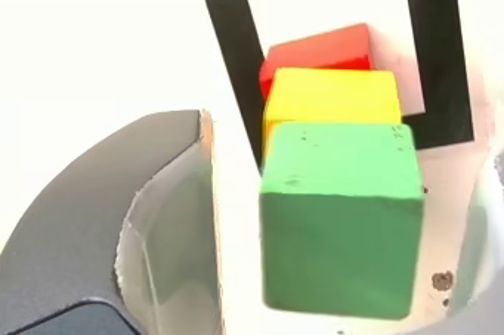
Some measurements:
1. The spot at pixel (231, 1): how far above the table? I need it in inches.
Approx. 0.0 in
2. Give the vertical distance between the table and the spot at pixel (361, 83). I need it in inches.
Approx. 2.0 in
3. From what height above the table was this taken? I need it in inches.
Approx. 9.5 in
